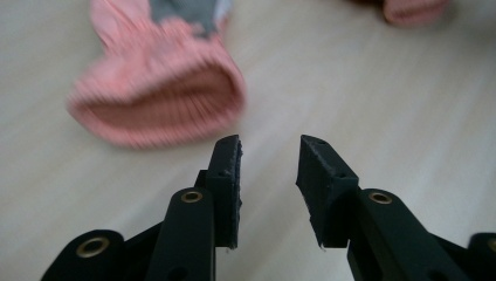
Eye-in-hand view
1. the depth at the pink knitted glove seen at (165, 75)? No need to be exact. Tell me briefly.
130 millimeters, roughly.
